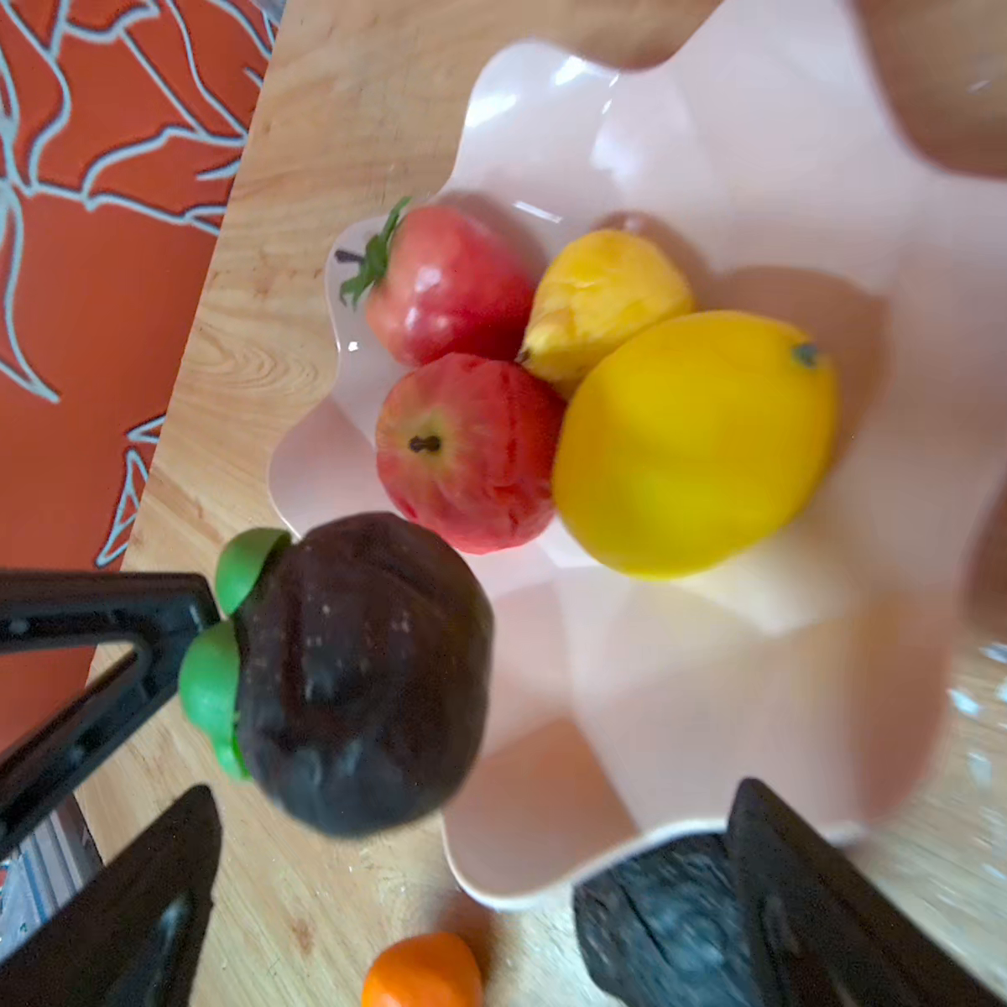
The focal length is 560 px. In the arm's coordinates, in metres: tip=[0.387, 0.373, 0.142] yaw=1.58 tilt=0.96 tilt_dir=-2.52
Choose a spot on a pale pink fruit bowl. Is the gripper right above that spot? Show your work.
Pale pink fruit bowl: at (772, 669)
Where the gripper would land: (660, 759)
Offset right in the picture: about 0.028 m
Offset up in the picture: about 0.022 m
Picture right, in the arm's axes = (cos(yaw), sin(yaw)) = (cos(1.58), sin(1.58)) = (-0.009, 1.000)
Picture up, in the arm's axes = (-sin(yaw), cos(yaw)) = (-1.000, -0.009)
Move = offset right * picture right + offset up * picture up = 0.028 * (-0.009, 1.000) + 0.022 * (-1.000, -0.009) = (-0.022, 0.028) m
New position = tip + move = (0.387, 0.373) + (-0.022, 0.028) = (0.365, 0.401) m
Length of the move = sqrt((-0.022)^2 + 0.028^2) = 0.036 m
Lined up (within 0.02 m)? 0.036 >= 0.02, so no
